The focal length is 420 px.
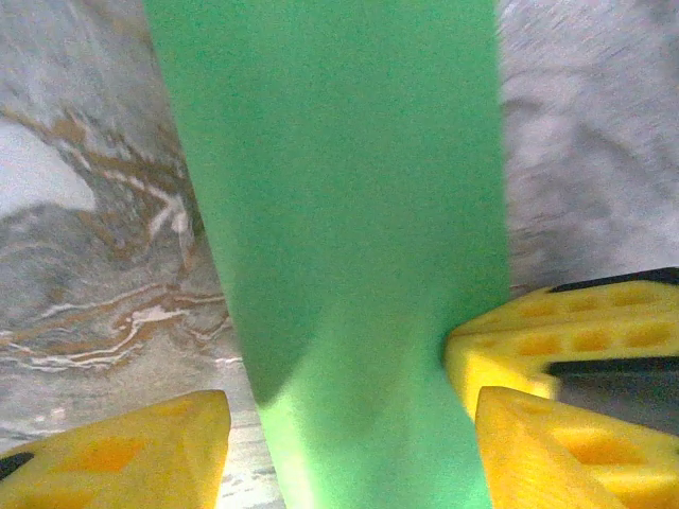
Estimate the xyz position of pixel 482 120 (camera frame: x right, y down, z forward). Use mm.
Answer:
(38, -37, 115)

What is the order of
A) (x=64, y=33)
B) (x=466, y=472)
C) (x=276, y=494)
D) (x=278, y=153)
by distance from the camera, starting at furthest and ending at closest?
1. (x=466, y=472)
2. (x=276, y=494)
3. (x=278, y=153)
4. (x=64, y=33)

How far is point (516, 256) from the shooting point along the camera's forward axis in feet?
0.440

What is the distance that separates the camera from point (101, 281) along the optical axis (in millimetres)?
87

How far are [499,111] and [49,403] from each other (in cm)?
13.2

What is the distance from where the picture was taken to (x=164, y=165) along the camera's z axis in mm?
86

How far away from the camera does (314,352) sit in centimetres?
11.2

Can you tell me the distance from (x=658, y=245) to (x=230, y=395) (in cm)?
17.0

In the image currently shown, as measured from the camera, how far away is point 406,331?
0.123 m

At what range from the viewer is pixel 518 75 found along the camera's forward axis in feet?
0.380

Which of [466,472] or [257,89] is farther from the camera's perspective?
[466,472]

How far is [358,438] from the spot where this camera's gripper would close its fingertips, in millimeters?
39

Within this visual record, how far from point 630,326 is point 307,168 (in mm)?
87

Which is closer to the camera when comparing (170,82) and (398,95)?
(170,82)

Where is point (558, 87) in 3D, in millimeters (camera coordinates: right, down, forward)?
(64, -50, 123)

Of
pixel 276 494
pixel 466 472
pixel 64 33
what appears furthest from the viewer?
pixel 466 472

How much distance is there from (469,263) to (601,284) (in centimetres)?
4.0

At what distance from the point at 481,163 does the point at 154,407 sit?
0.102 metres

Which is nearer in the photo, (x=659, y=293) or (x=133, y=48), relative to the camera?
(x=133, y=48)

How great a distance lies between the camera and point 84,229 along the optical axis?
83 mm

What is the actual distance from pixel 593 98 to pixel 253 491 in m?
0.157

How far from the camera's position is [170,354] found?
0.097 meters

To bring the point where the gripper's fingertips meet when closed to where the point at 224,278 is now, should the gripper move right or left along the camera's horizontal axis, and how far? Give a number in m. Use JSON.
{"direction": "left", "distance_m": 0.029}

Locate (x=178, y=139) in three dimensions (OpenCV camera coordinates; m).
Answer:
(-0.034, -0.024, 0.086)

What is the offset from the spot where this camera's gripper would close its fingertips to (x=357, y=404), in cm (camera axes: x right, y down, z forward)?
(0.2, 0.9, 3.0)

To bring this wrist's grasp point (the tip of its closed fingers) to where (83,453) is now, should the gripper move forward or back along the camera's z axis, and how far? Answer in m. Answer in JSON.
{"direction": "back", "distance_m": 0.026}

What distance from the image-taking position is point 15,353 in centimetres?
8.4
